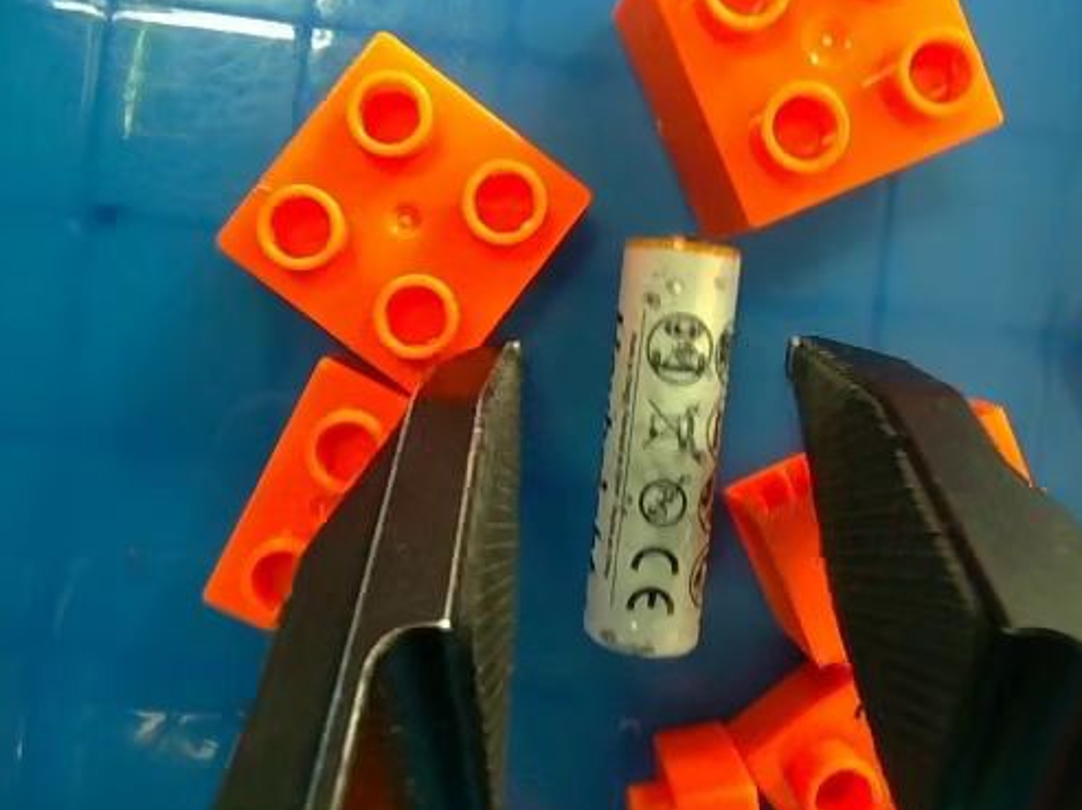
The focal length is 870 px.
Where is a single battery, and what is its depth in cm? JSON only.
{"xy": [666, 444], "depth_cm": 10.2}
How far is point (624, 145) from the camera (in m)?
0.115
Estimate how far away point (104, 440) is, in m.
0.109
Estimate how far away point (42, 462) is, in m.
0.108
